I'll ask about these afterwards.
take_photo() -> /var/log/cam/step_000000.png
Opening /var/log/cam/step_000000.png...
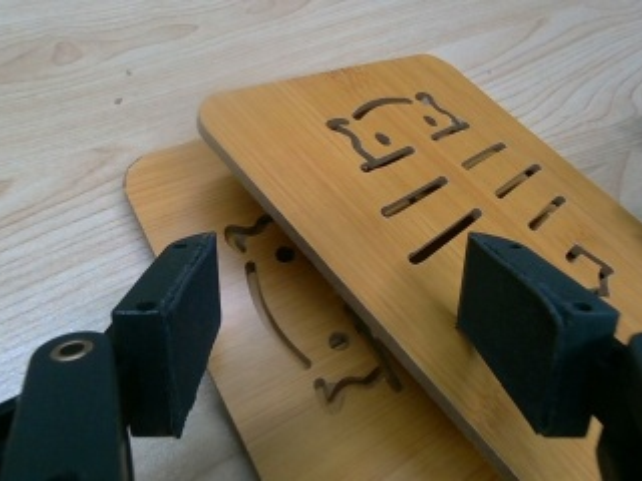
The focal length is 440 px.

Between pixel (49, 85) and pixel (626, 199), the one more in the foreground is pixel (49, 85).
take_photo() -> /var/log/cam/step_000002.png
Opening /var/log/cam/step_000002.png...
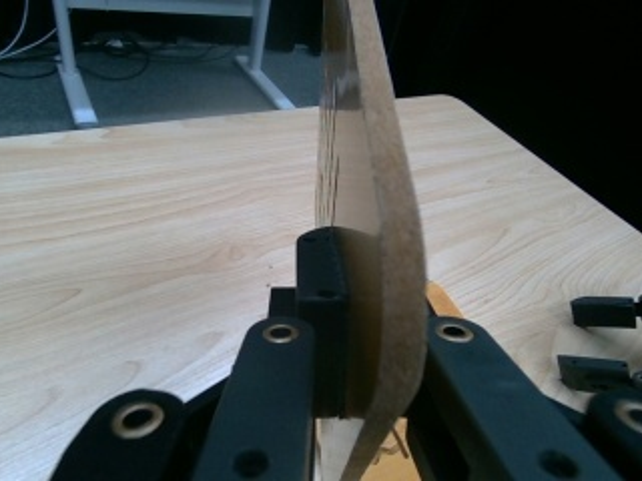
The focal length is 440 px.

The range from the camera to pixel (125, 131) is 38.0 cm.
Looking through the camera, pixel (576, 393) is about 30.5 cm away.
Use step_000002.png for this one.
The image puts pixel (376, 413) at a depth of 6.3 cm.
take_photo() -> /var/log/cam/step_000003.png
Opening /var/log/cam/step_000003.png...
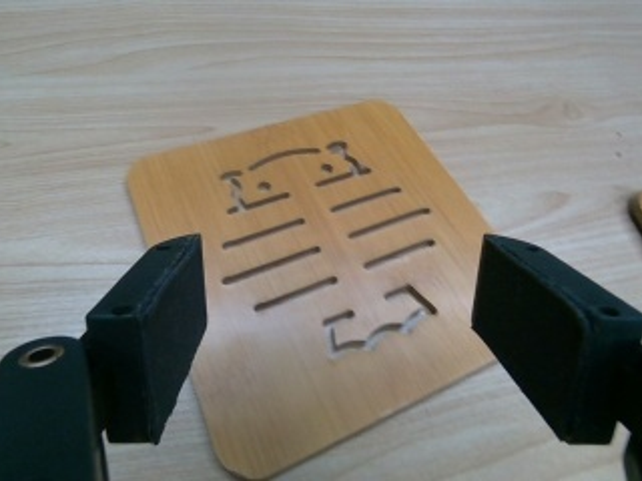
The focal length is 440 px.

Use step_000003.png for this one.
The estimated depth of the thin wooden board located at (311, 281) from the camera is 17.3 cm.
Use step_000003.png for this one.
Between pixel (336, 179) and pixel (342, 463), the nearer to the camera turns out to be pixel (342, 463).
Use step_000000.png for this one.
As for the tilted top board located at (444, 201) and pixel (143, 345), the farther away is the tilted top board located at (444, 201).
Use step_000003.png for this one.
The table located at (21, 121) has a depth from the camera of 19.6 cm.
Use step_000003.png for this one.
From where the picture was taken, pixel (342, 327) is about 16.4 cm away.
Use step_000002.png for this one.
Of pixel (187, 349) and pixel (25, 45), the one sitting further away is pixel (25, 45).
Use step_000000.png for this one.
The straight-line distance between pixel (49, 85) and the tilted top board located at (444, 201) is 15.3 cm.
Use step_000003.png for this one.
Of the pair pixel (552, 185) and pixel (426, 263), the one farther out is pixel (552, 185).
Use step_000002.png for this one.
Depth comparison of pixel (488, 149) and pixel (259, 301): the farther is pixel (488, 149).
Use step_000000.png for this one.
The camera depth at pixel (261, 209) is 14.3 cm.
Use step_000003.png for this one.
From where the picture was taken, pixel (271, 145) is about 20.8 cm away.
